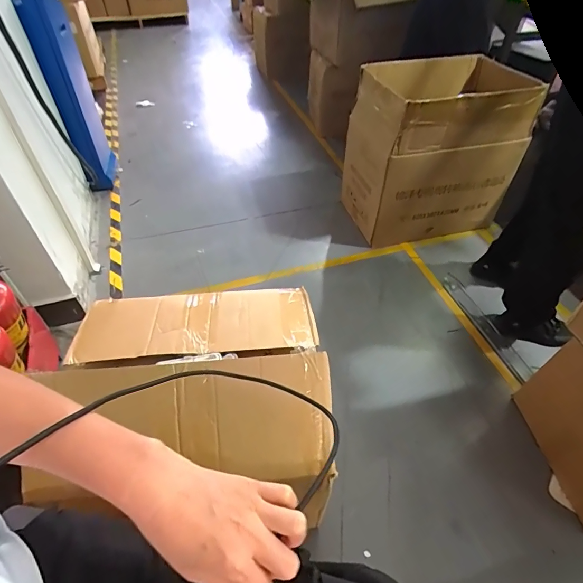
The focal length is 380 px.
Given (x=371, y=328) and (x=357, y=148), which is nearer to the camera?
(x=371, y=328)

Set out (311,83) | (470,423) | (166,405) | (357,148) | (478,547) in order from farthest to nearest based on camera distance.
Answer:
(311,83)
(357,148)
(470,423)
(478,547)
(166,405)

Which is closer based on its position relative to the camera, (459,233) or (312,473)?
(312,473)

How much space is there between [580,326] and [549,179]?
1.610 ft

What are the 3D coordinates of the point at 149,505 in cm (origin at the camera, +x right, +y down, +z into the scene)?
(-10.4, 15.7, 28.1)

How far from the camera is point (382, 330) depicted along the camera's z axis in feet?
4.519

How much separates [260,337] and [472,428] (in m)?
0.740

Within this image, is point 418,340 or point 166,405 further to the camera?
point 418,340

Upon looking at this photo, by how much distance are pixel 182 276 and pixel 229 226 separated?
0.311 meters

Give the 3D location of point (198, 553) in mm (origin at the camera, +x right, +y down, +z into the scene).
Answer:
(-67, 189, 276)

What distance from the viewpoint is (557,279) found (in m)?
1.157

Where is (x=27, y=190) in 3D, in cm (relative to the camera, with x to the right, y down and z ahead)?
(-79.1, -30.3, 114.8)

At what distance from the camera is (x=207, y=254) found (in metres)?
1.651

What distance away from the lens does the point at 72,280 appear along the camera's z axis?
1372 millimetres

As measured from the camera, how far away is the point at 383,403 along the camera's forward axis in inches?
45.97

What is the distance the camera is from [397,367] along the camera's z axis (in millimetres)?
1215

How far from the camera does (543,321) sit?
122.6cm

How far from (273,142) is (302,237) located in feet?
3.504

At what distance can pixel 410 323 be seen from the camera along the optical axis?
1.373 metres

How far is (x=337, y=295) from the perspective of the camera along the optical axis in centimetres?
144.2

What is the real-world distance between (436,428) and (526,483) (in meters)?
0.246

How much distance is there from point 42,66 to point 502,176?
1.649 meters

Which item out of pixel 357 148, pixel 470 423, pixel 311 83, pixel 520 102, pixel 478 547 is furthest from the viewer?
pixel 311 83
